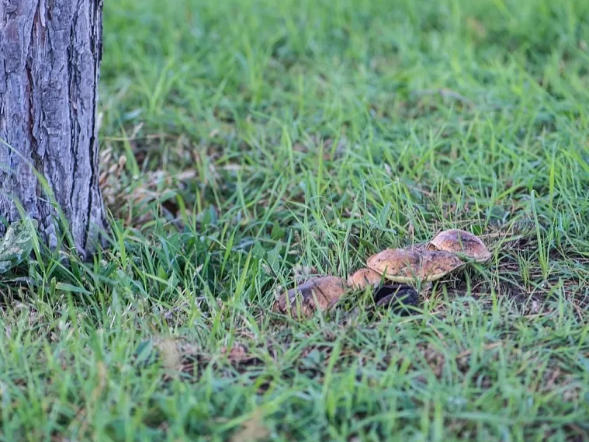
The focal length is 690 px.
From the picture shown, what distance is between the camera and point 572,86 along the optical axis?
150 inches

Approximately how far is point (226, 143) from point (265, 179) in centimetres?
37

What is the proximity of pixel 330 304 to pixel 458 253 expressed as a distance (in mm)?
505

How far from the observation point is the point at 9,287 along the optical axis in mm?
2521

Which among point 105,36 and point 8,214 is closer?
point 8,214

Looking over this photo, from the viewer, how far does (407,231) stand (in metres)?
2.85

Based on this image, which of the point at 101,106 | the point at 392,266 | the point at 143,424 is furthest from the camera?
the point at 101,106

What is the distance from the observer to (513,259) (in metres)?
2.71

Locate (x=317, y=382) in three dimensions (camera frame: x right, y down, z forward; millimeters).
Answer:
(68, 485, 2070)

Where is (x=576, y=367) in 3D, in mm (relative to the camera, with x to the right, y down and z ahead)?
(881, 459, 2145)

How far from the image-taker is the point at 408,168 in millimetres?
3193

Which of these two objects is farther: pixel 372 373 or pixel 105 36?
pixel 105 36

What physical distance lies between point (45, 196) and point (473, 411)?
69.1 inches

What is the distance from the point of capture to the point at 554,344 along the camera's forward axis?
225 cm

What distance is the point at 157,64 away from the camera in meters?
4.08

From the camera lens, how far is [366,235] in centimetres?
282

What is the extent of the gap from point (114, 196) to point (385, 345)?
153cm

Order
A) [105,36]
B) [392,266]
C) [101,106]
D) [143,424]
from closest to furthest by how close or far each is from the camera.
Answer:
[143,424] < [392,266] < [101,106] < [105,36]

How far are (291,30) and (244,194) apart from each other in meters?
1.53

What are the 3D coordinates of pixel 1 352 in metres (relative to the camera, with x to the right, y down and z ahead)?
(-0.92, 0.41, 2.16)

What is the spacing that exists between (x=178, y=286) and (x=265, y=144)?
1022mm

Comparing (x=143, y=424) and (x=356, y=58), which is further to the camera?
(x=356, y=58)

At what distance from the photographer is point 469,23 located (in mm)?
4431
